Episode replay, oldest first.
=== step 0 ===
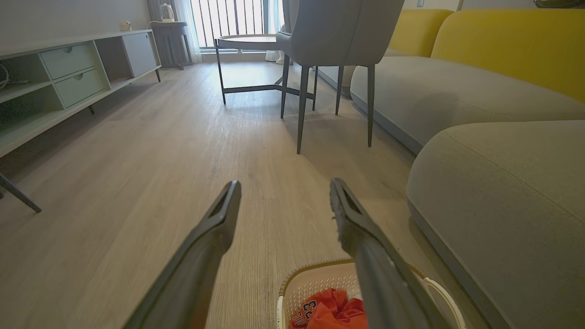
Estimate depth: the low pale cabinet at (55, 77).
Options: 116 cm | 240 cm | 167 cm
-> 116 cm
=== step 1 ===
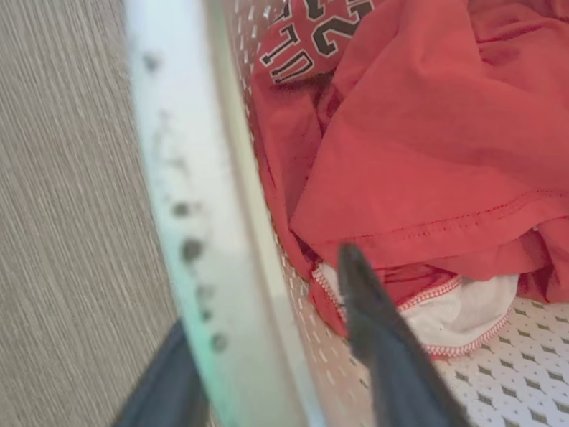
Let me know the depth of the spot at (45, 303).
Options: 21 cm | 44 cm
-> 21 cm
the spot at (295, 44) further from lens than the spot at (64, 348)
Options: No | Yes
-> No
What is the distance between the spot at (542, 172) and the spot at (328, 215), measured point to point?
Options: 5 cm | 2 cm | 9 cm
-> 9 cm
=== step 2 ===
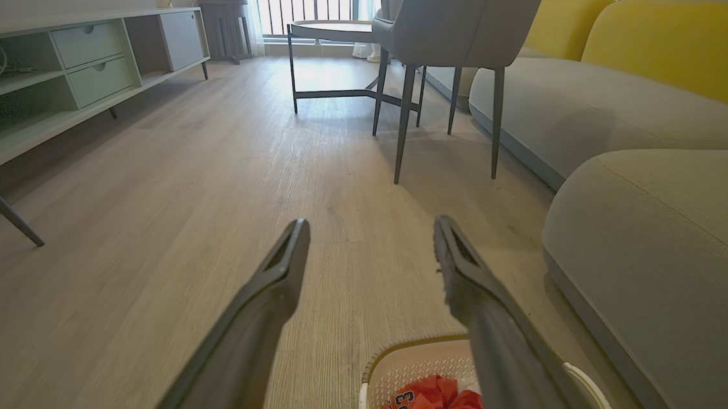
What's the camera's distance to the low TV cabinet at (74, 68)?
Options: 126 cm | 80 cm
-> 126 cm
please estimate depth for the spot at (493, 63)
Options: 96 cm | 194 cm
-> 96 cm
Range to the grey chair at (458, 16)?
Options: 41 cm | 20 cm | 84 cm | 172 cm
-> 84 cm
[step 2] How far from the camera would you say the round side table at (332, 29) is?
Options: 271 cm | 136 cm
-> 136 cm
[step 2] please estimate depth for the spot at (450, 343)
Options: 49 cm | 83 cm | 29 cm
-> 49 cm
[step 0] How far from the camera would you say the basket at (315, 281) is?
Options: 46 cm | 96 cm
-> 46 cm
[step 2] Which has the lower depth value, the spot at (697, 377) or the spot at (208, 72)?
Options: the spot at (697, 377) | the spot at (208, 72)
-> the spot at (697, 377)
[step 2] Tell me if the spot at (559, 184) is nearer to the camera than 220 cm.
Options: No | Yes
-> Yes
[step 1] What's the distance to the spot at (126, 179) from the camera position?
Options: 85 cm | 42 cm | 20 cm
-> 20 cm
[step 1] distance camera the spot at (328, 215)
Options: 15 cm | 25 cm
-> 15 cm
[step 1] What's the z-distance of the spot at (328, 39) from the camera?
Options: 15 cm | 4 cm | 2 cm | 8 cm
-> 15 cm
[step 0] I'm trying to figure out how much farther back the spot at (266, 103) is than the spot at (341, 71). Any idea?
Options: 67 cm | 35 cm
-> 35 cm
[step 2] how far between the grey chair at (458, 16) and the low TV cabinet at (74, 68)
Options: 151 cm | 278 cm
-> 151 cm
